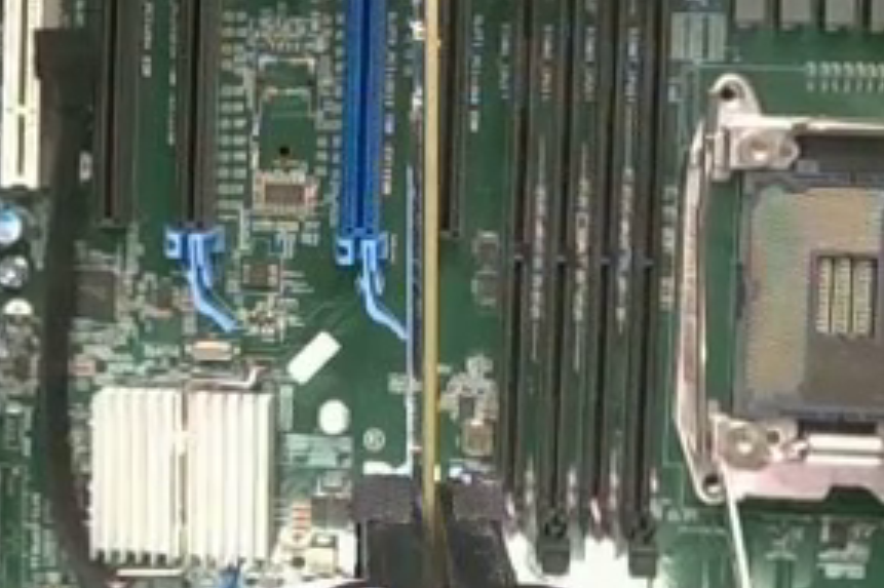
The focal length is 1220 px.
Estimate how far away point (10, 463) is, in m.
0.309
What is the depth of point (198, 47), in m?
0.293
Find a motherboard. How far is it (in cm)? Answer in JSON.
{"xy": [688, 66], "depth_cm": 29.1}
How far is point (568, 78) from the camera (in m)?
0.291
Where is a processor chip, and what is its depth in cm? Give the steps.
Location: (845, 257)
Edges: (842, 420), (853, 177)
Apparent span = √((853 - 842)² + (420 - 177)²) = 243 px
True span ≈ 5.8 cm
Depth = focal length · true span / apparent span = 1220 · 5.8 / 243 = 29.1 cm
